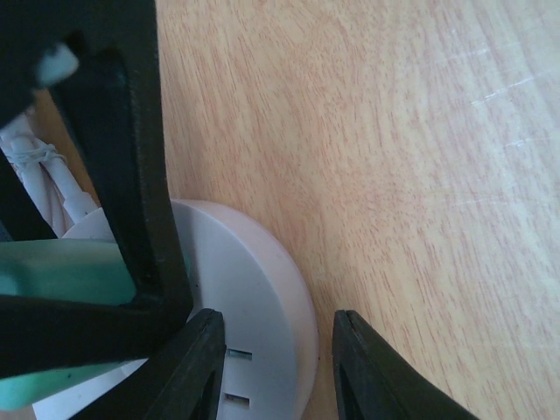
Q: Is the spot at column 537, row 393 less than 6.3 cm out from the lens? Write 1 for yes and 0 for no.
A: 0
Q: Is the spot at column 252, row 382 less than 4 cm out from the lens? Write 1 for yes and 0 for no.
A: 0
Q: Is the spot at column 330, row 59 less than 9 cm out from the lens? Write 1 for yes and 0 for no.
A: 0
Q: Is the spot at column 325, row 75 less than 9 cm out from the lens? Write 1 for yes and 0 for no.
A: 0
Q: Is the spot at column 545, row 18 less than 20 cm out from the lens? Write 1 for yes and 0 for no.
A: 1
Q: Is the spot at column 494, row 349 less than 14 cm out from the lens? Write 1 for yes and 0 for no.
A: 1
